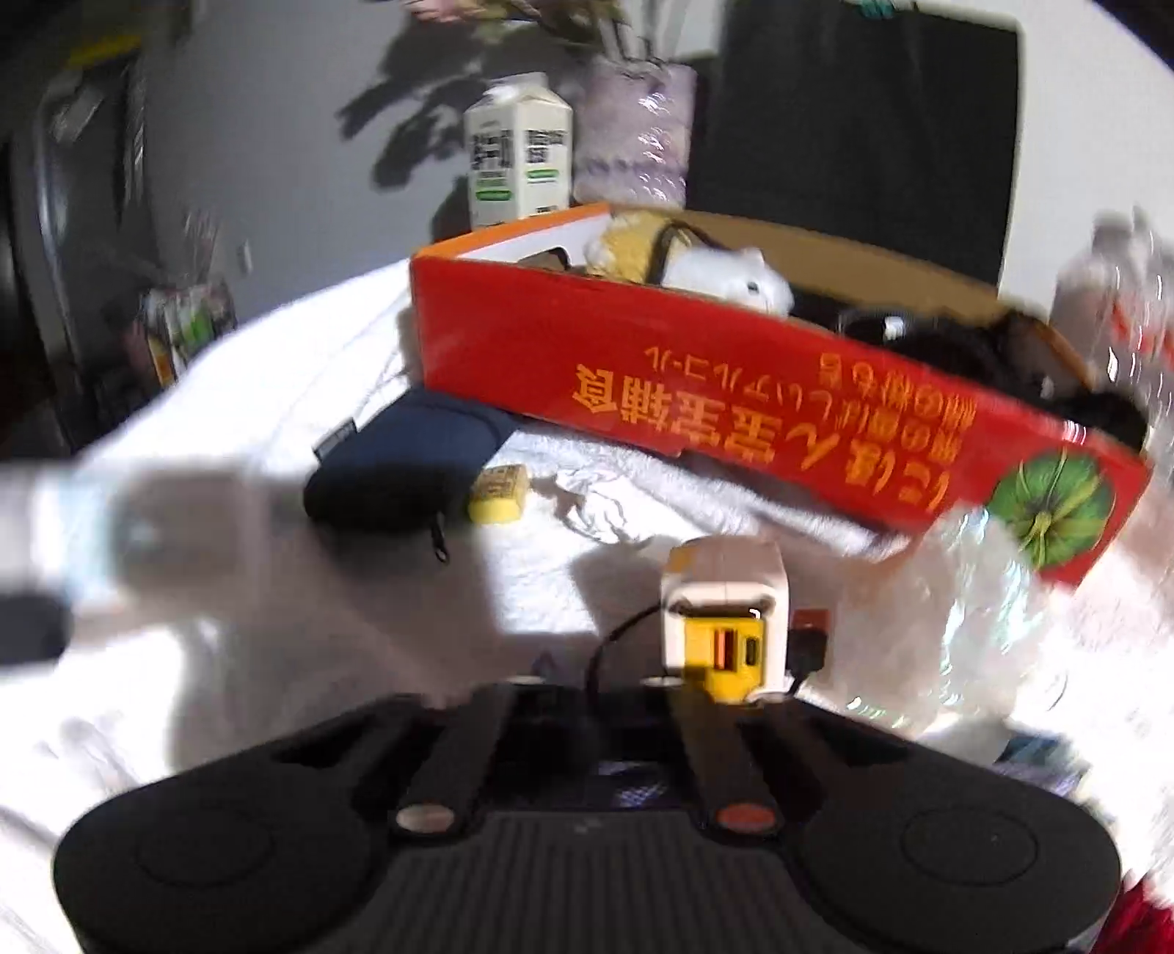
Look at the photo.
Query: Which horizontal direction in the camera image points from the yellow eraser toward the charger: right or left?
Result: Right
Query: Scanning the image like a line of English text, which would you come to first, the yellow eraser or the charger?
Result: The yellow eraser
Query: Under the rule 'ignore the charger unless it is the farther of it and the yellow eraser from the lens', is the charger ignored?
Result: Yes
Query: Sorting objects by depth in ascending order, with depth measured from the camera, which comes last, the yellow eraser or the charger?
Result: The yellow eraser
